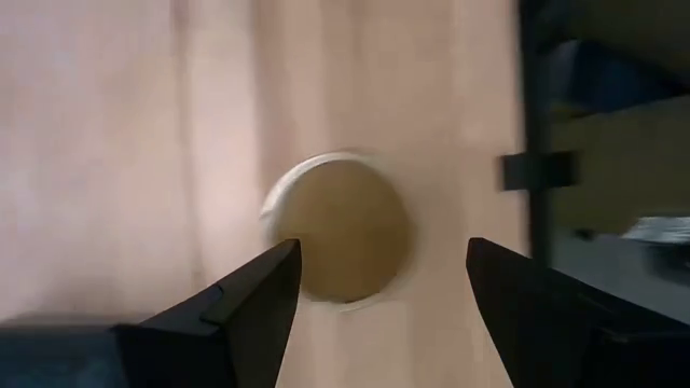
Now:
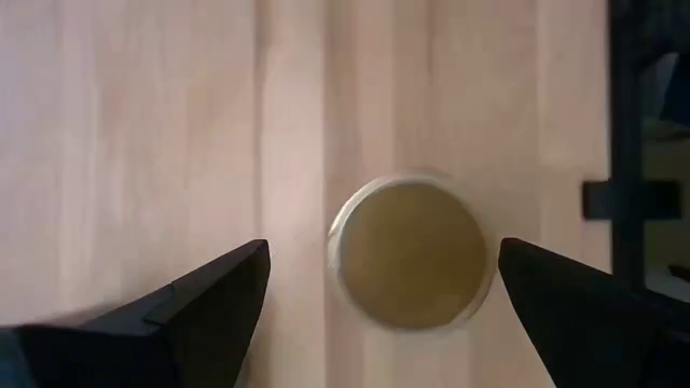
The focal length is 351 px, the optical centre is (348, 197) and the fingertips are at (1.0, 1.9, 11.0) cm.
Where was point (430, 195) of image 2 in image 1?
[359, 172]
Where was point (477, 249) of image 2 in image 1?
[402, 222]
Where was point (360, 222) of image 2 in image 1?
[294, 202]
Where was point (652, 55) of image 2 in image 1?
[551, 39]
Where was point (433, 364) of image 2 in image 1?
[372, 331]
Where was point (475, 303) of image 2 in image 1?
[404, 270]
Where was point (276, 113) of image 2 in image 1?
[202, 100]
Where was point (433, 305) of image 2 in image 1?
[368, 276]
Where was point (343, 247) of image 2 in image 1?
[279, 226]
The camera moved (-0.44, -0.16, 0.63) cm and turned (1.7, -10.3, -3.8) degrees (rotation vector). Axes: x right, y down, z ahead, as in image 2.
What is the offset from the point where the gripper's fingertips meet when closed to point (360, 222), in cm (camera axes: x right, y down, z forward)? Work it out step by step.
In image 1: (294, 202)
Lens distortion: small, but there's too little parallax to triangulate reliably
Estimated depth ~ 11.8 cm
Right of the camera = (x - centre x) * depth / focal length = (360 - 348) * 11.8 / 351 = 0.4 cm
Down from the camera = (y - centre y) * depth / focal length = (222 - 197) * 11.8 / 351 = 0.8 cm
Offset = (right, down, depth) - fingertips = (0.4, 0.8, 11.8) - (1.0, 1.9, 11.0) = (-0.6, -1.1, 0.8) cm
Between the fingers? maybe
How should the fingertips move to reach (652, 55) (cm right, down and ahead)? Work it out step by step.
In image 1: (551, 39)
Lens distortion: small, but there's too little parallax to triangulate reliably
Estimated depth ~ 21.6 cm
Right of the camera ~ 19.0 cm
Down from the camera ~ -8.9 cm
Offset = (right, down, depth) - fingertips = (19.0, -8.9, 21.6) - (1.0, 1.9, 11.0) = (18.0, -10.8, 10.6) cm
Between the fingers? no
